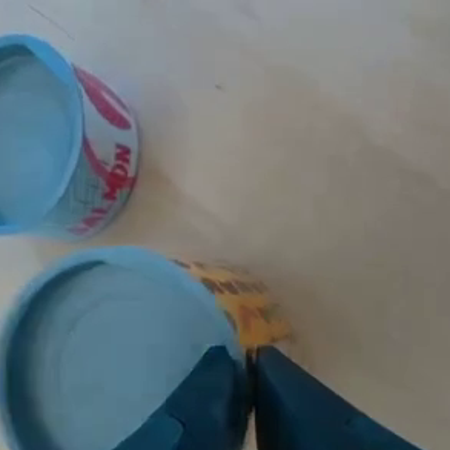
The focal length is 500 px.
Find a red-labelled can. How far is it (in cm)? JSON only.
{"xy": [29, 140], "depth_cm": 14.9}
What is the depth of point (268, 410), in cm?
8.7
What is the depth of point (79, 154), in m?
0.14
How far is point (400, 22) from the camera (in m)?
0.13
